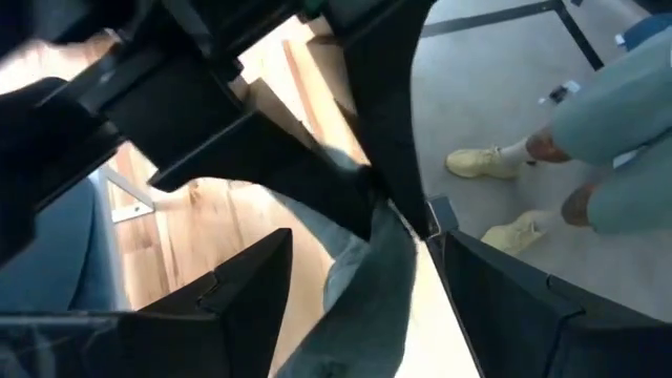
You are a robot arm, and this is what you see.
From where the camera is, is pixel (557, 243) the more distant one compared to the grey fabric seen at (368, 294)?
Yes.

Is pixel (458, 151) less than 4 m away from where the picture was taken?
Yes.

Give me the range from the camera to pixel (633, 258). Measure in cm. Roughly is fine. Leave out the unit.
141

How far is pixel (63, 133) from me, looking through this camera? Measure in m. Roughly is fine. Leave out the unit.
0.08

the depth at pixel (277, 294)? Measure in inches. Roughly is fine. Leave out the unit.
3

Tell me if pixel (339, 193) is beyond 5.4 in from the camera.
No.

